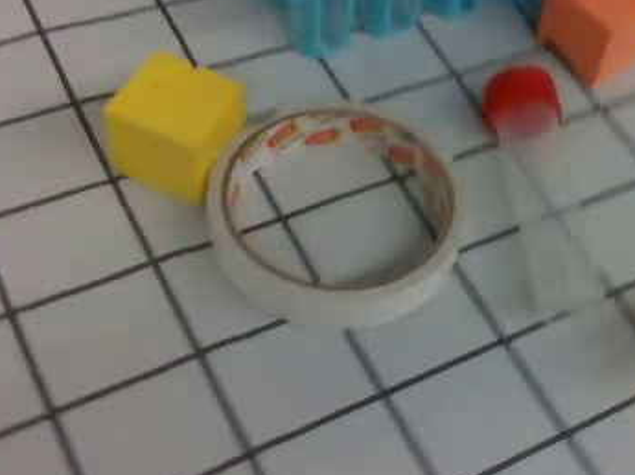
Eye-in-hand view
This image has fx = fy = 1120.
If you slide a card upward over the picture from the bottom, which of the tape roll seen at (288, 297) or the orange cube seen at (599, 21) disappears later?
the orange cube
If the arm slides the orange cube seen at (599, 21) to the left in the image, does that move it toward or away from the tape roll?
toward
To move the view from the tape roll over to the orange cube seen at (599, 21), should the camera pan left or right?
right
